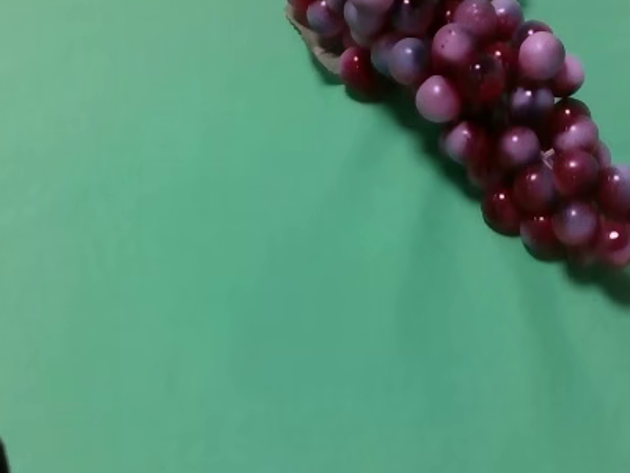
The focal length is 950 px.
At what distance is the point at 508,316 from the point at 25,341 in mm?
190

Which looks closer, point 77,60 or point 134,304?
point 134,304

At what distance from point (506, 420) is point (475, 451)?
1.8 cm

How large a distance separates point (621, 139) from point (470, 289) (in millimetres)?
110

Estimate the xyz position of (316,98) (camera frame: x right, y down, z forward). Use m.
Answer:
(0.001, -0.064, 0.441)

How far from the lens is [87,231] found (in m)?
0.400

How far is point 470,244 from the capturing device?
1.320 ft

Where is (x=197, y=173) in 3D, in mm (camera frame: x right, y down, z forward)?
(-51, -27, 417)

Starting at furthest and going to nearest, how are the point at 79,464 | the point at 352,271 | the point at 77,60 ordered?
the point at 77,60
the point at 352,271
the point at 79,464

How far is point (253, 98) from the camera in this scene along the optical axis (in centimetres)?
44.0

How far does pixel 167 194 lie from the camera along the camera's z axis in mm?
411

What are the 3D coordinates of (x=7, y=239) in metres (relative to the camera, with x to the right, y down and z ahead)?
(-0.125, 0.001, 0.397)

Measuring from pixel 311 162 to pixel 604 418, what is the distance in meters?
0.163

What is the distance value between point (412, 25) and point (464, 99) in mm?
39

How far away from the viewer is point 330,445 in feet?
1.166

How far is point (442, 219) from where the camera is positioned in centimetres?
40.8

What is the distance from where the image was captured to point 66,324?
0.378 metres

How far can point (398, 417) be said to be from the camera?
36.1cm

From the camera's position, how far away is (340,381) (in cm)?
36.9

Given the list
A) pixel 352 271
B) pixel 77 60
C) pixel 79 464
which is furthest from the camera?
pixel 77 60

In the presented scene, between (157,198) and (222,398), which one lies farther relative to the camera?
(157,198)

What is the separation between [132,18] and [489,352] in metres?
0.232
